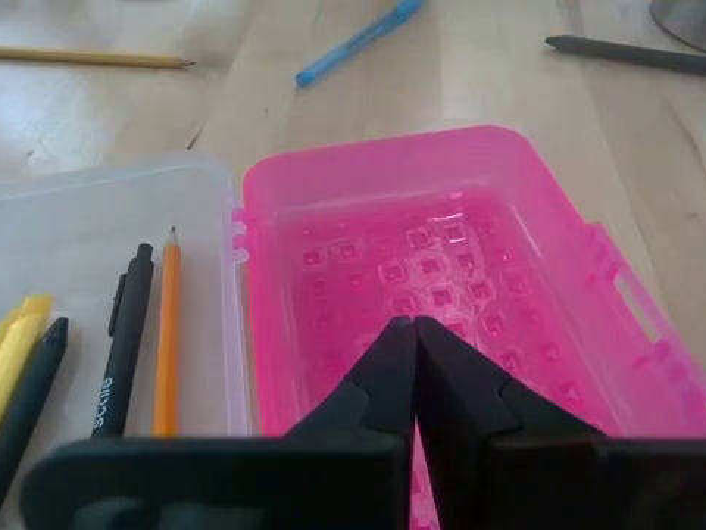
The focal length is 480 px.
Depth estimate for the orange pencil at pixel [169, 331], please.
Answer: 191 mm, roughly.
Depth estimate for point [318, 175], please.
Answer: 222 mm, roughly.
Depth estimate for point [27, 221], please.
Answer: 213 mm, roughly.
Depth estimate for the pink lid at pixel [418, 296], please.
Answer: 203 mm, roughly.
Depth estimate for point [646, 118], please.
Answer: 280 mm, roughly.
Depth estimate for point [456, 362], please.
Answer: 79 mm, roughly.
